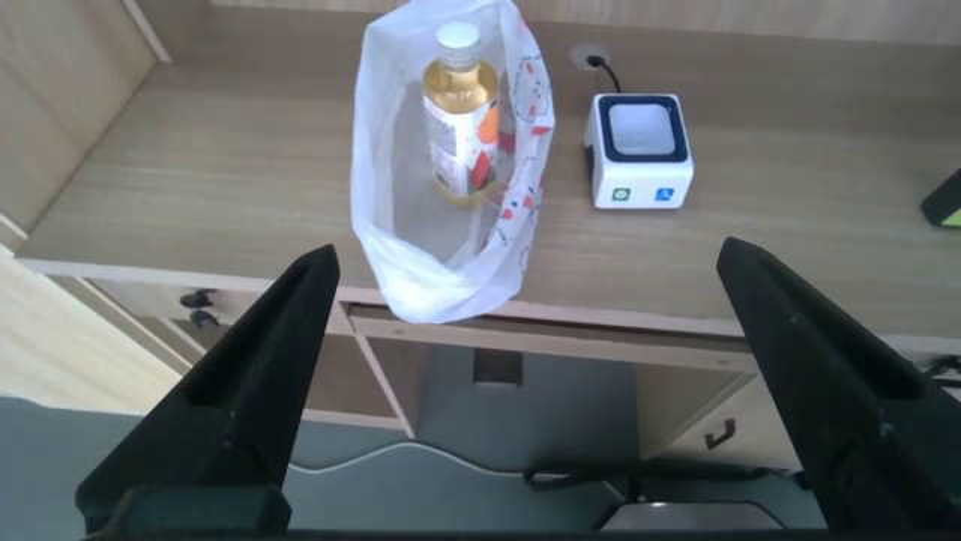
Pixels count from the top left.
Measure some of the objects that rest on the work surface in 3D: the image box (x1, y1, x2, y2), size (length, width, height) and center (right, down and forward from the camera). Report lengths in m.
- white scanner box: [584, 93, 694, 209], [0.105, 0.094, 0.065], [0.157, -0.117, 0.525] m

